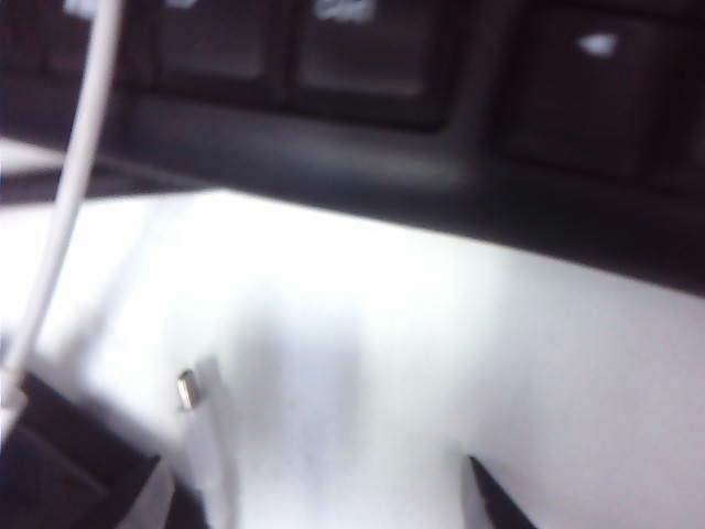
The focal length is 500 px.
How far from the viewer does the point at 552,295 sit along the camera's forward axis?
9.0 cm

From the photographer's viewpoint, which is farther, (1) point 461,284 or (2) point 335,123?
(1) point 461,284

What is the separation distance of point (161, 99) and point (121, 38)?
0.037ft

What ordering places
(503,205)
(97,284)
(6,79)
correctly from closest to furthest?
1. (503,205)
2. (6,79)
3. (97,284)

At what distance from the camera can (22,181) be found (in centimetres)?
11.0

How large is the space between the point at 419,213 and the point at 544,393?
45 mm

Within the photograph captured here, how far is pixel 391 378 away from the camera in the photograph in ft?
0.33

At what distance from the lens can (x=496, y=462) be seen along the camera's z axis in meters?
0.10

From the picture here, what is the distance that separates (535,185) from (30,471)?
0.12 metres

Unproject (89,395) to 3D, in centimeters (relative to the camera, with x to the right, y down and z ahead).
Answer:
(-6.3, 3.0, 11.7)

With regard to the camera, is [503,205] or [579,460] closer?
[503,205]

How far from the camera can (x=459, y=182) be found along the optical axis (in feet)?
0.23

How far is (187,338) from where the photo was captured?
10.9 cm

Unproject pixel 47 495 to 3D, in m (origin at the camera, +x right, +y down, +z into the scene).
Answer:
(-0.069, 0.050, 0.109)

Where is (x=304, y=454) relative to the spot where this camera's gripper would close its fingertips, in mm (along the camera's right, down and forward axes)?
(-3, 2, 11)

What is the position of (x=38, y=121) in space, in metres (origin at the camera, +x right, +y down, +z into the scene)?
(-0.059, -0.026, 0.091)

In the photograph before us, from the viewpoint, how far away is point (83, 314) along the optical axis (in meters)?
0.11

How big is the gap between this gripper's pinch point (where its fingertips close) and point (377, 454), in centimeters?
1.4

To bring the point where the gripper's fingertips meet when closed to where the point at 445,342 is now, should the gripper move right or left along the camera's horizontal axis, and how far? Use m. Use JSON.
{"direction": "right", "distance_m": 0.025}

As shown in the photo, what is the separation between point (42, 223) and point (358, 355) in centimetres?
7.8

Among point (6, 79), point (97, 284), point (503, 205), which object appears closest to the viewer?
point (503, 205)

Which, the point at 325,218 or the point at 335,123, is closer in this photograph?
the point at 335,123

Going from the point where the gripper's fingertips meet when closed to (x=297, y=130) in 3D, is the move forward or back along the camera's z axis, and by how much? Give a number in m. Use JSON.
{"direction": "back", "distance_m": 0.020}

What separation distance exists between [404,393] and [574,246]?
46 mm

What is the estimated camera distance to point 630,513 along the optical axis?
0.09 m

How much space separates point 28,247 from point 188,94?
6.6 centimetres

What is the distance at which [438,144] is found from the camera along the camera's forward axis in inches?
2.73
